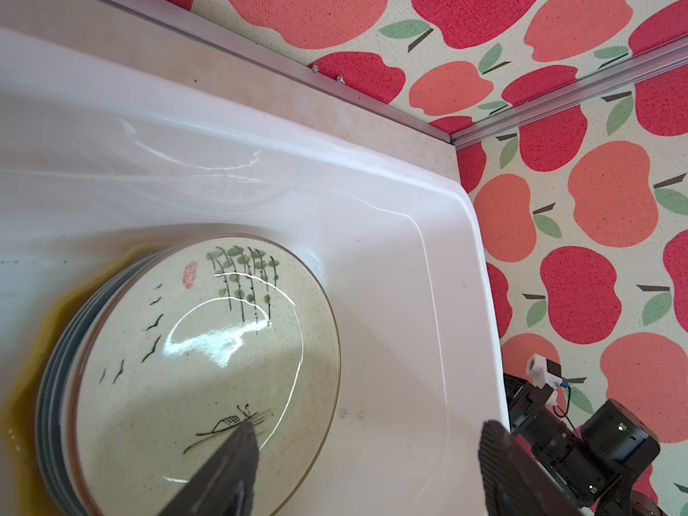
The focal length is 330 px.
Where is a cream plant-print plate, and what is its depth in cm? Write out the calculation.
Position in the image: (212, 349)
Edge pixels: (70, 398), (339, 373)
Apparent size = √((339 − 70)² + (398 − 373)²) = 270 px
Actual size ≈ 16.9 cm
Distance from the camera = focal length × actual size / apparent size = 330 × 16.9 / 270 = 20.7 cm
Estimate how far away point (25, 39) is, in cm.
7.6
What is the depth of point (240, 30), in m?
0.358
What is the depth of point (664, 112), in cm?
58.2
